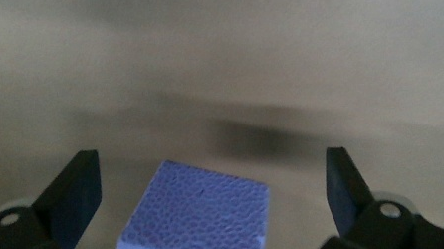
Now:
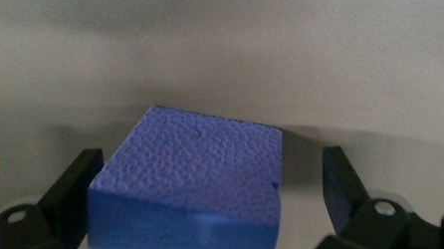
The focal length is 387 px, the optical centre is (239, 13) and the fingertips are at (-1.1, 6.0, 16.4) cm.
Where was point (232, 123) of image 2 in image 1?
[229, 179]
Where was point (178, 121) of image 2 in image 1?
[185, 177]
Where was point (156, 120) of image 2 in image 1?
[167, 175]
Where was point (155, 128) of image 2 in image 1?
[167, 185]
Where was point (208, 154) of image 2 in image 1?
[210, 211]
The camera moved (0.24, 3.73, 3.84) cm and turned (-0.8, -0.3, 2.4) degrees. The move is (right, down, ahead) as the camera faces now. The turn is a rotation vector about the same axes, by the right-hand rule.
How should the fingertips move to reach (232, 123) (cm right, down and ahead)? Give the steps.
Match in image 1: (229, 179)
Lens distortion: small
Corrected for the turn = (229, 179) rotated by (0.8, 0.3, -2.4) degrees = (238, 173)
Shift in y = 173 - 123 = 50 px
Pixels from centre = 173 - 13 = 160 px
Depth = (focal length * move down - pixels from centre * move ahead) / shift = (387 * 3.73 - 160 * 3.84) / 50 = (1443.51 - 614.4) / 50 = 829.11 / 50 = 16.6 cm
Right of the camera = (x - centre x) * depth / focal length = (232 - 239) * 16.6 / 387 = -0.3 cm
Down from the camera = (y - centre y) * depth / focal length = (123 - 13) * 16.6 / 387 = 4.7 cm
Offset = (right, down, depth) - fingertips = (-0.3, 4.7, 16.6) - (-1.1, 6.0, 16.4) = (0.8, -1.3, 0.2) cm
Between the fingers? maybe
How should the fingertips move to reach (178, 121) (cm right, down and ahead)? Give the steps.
Match in image 1: (185, 177)
Lens distortion: small
Corrected for the turn = (185, 177) rotated by (0.8, 0.3, -2.4) degrees = (194, 173)
Shift in y = 173 - 121 = 52 px
Pixels from centre = 173 - 13 = 160 px
Depth = (focal length * move down - pixels from centre * move ahead) / shift = (387 * 3.73 - 160 * 3.84) / 52 = (1443.51 - 614.4) / 52 = 829.11 / 52 = 15.9 cm
Right of the camera = (x - centre x) * depth / focal length = (178 - 239) * 15.9 / 387 = -2.5 cm
Down from the camera = (y - centre y) * depth / focal length = (121 - 13) * 15.9 / 387 = 4.4 cm
Offset = (right, down, depth) - fingertips = (-2.5, 4.4, 15.9) - (-1.1, 6.0, 16.4) = (-1.4, -1.6, -0.5) cm
Between the fingers? maybe
